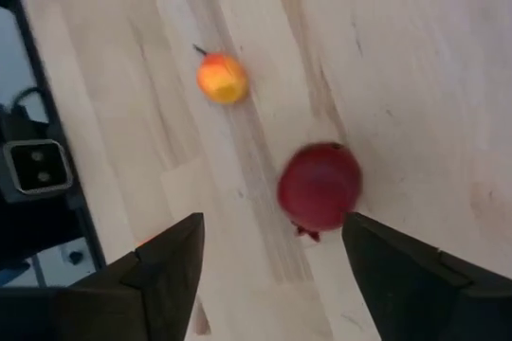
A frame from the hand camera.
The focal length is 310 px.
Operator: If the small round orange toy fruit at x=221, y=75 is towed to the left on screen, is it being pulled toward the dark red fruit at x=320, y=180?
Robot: no
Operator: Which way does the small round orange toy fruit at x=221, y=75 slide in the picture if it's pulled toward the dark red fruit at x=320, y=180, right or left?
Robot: right
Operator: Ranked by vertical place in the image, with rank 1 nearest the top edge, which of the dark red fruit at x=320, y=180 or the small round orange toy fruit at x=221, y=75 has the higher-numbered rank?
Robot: the dark red fruit
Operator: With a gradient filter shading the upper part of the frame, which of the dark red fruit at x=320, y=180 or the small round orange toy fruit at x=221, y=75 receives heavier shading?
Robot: the small round orange toy fruit
